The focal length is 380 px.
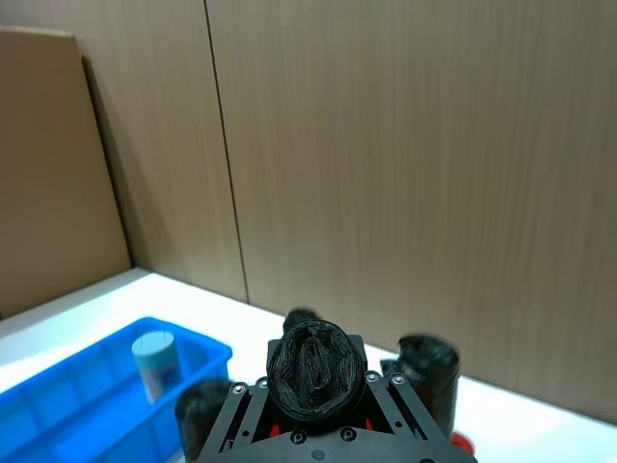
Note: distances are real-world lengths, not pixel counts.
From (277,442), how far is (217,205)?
23.19 inches

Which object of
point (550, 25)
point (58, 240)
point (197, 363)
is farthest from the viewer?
point (58, 240)

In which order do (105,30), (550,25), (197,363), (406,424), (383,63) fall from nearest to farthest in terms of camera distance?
(406,424)
(550,25)
(383,63)
(197,363)
(105,30)

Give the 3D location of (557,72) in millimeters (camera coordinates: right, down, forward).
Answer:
(220, -140, 331)

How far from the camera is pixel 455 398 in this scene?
268 mm

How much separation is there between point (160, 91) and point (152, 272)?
0.42 metres

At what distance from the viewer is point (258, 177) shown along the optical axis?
590mm

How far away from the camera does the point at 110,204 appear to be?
85.2 centimetres

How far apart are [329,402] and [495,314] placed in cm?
37.1

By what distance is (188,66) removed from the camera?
0.61 meters

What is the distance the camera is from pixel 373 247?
501 mm

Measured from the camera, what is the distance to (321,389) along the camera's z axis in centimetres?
12.8

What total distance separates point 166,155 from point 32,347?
1.308 ft

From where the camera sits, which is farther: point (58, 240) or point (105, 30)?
point (58, 240)

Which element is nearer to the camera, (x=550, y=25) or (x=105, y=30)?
(x=550, y=25)

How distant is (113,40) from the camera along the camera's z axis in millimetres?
699

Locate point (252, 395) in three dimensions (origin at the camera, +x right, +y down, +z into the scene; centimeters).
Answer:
(-2.1, 6.2, 14.2)

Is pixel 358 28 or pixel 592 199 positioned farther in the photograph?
pixel 358 28

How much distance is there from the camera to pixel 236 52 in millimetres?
545

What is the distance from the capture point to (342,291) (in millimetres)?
557

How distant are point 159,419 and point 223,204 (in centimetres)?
36.9

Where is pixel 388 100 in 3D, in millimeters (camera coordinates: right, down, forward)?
(94, -150, 432)

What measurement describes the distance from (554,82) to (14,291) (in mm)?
921
